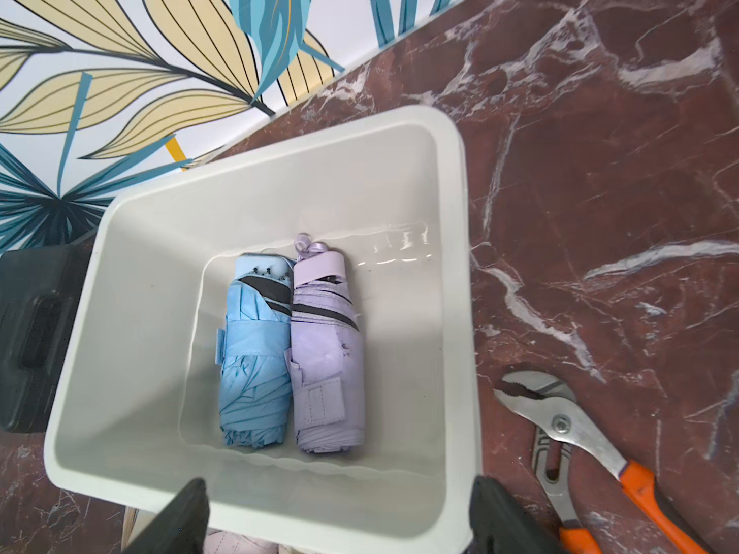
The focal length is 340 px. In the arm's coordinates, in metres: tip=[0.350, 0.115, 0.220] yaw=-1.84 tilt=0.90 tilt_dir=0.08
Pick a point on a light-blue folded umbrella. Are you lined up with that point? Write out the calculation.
Light-blue folded umbrella: pixel (255, 364)
Spot straight below the gripper: (446, 460)
Offset right in the image ≈ -0.149 m
Offset up in the image ≈ 0.072 m
Image right, in the arm's axes = (cos(yaw), sin(yaw)) = (cos(-1.84), sin(-1.84)) = (-0.266, -0.964)
Image up, in the arm's axes = (-sin(yaw), cos(yaw)) = (0.964, -0.266)
Move = offset right * image right + offset up * image up = -0.149 * (-0.266, -0.964) + 0.072 * (0.964, -0.266) = (0.109, 0.124) m
Goal = tip + move = (0.350, 0.115) + (0.109, 0.124) = (0.459, 0.239) m
Length of the move = sqrt(0.109^2 + 0.124^2) = 0.165 m
Lined up (within 0.02 m)? 0.165 >= 0.02, so no
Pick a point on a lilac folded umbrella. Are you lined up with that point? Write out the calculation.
Lilac folded umbrella: pixel (326, 359)
Spot straight below the gripper: (446, 460)
Offset right in the image ≈ -0.082 m
Offset up in the image ≈ 0.072 m
Image right, in the arm's axes = (cos(yaw), sin(yaw)) = (cos(-1.84), sin(-1.84)) = (-0.266, -0.964)
Image up, in the arm's axes = (-sin(yaw), cos(yaw)) = (0.964, -0.266)
Move = offset right * image right + offset up * image up = -0.082 * (-0.266, -0.964) + 0.072 * (0.964, -0.266) = (0.091, 0.060) m
Goal = tip + move = (0.350, 0.115) + (0.091, 0.060) = (0.441, 0.175) m
Length of the move = sqrt(0.091^2 + 0.060^2) = 0.109 m
Lined up (within 0.02 m)? 0.109 >= 0.02, so no
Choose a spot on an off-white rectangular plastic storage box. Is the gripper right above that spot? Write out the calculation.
Off-white rectangular plastic storage box: pixel (283, 153)
Spot straight below the gripper: (446, 460)
Offset right in the image ≈ -0.066 m
Offset up in the image ≈ 0.180 m
Image right, in the arm's axes = (cos(yaw), sin(yaw)) = (cos(-1.84), sin(-1.84)) = (-0.266, -0.964)
Image up, in the arm's axes = (-sin(yaw), cos(yaw)) = (0.964, -0.266)
Move = offset right * image right + offset up * image up = -0.066 * (-0.266, -0.964) + 0.180 * (0.964, -0.266) = (0.191, 0.016) m
Goal = tip + move = (0.350, 0.115) + (0.191, 0.016) = (0.541, 0.131) m
Length of the move = sqrt(0.191^2 + 0.016^2) = 0.192 m
Lined up (within 0.02 m)? 0.192 >= 0.02, so no
